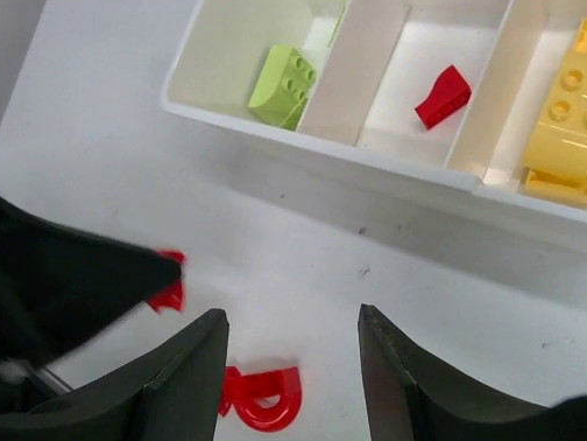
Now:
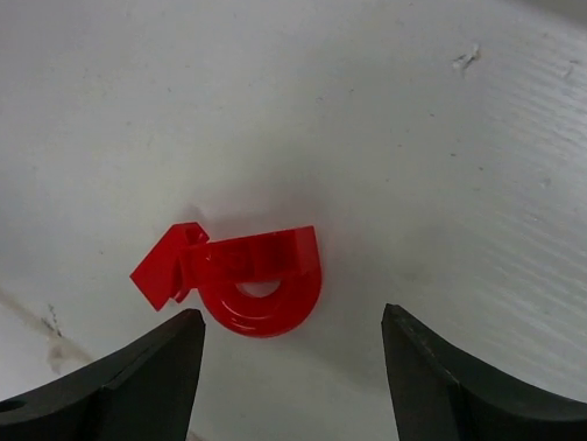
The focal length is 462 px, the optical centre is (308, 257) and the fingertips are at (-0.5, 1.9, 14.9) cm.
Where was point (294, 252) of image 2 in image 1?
[283, 379]
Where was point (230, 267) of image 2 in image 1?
[251, 389]
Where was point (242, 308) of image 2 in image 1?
[257, 414]
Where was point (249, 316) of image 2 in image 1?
[260, 419]
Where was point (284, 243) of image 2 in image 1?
[278, 374]
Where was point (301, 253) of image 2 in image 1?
[290, 382]
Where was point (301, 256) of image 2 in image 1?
[291, 383]
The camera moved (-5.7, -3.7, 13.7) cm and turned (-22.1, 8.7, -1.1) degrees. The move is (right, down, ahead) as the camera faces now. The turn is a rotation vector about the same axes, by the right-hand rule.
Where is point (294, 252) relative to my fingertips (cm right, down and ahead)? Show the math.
Match in image 1: (283, 379)
Lens distortion: small
With the camera's turn undone = (283, 379) rotated by (22.1, -8.7, 1.1) degrees = (212, 197)
Shift in x = 212 - 294 = -82 px
Pixels from centre = 212 - 308 = -96 px
Depth = (focal length * move right - pixels from centre * move ahead) / shift = (462 * (-5.7) - (-96) * 13.7) / (-82) = (-2633.4 - (-1315.2)) / (-82) = -1318.2 / (-82) = 16.1 cm
Right of the camera = (x - centre x) * depth / focal length = (294 - 308) * 16.1 / 462 = -0.5 cm
Down from the camera = (y - centre y) * depth / focal length = (252 - 257) * 16.1 / 462 = -0.2 cm
From the fingertips = (right, down, depth) - fingertips = (-0.5, -0.2, 16.1) - (-0.5, 1.9, 14.9) = (0.0, -2.1, 1.2) cm
Between the fingers? no
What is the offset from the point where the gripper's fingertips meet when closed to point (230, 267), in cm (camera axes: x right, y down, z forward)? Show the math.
Match in image 1: (251, 389)
Lens distortion: small
With the camera's turn undone = (251, 389) rotated by (22.1, -8.7, 1.1) degrees = (179, 206)
Shift in y = 206 - 267 = -61 px
Pixels from centre = 206 - 257 = -51 px
Depth = (focal length * move down - pixels from centre * move ahead) / shift = (462 * (-3.7) - (-51) * 13.7) / (-61) = (-1709.4 - (-698.7)) / (-61) = -1010.7 / (-61) = 16.6 cm
Right of the camera = (x - centre x) * depth / focal length = (230 - 308) * 16.6 / 462 = -2.8 cm
Down from the camera = (y - centre y) * depth / focal length = (267 - 257) * 16.6 / 462 = 0.4 cm
From the fingertips = (right, down, depth) - fingertips = (-2.8, 0.4, 16.6) - (-0.5, 1.9, 14.9) = (-2.3, -1.5, 1.7) cm
Between the fingers? no
